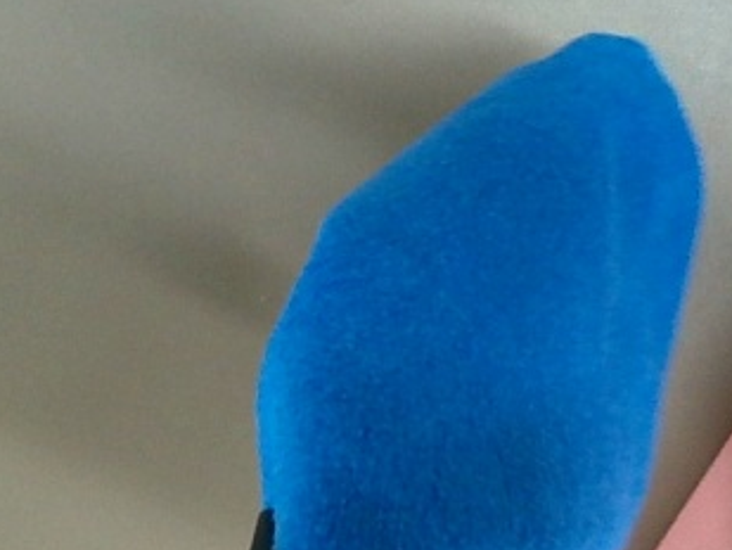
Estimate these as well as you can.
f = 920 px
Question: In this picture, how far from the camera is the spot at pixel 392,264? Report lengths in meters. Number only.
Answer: 0.147

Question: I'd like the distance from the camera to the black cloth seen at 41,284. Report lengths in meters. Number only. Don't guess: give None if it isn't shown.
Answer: None

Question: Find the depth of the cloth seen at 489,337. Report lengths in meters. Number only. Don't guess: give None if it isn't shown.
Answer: 0.146

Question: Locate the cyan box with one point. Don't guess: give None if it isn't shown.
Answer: None

